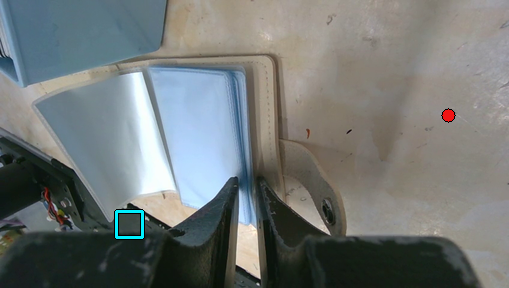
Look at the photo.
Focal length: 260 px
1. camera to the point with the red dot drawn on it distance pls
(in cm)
9.1
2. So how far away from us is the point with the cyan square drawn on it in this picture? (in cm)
28.3
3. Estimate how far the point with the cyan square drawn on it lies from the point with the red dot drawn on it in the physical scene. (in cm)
29.8
